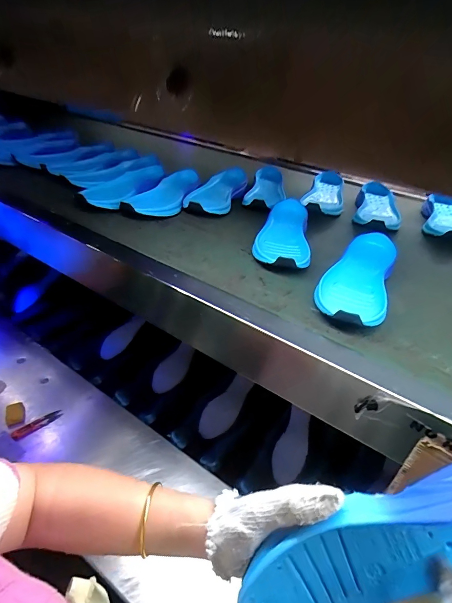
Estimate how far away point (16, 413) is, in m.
0.750
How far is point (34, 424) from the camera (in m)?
0.739
